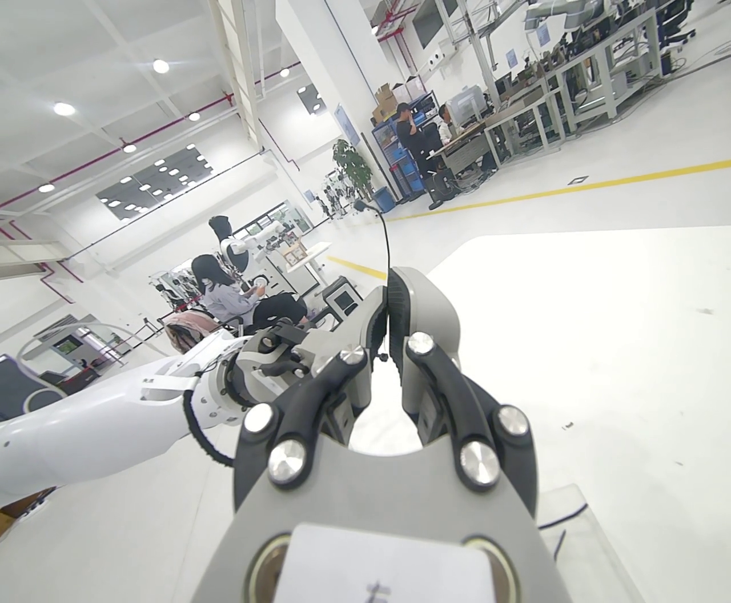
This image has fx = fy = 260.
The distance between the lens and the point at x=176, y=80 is 452 cm.
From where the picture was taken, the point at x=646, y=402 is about 25 cm away.
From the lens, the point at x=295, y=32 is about 419 cm away.
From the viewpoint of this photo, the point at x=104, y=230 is 478 cm away.
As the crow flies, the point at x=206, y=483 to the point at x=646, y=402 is 220 cm.
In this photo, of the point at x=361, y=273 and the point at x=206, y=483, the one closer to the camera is the point at x=206, y=483.
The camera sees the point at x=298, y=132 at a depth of 577 cm.
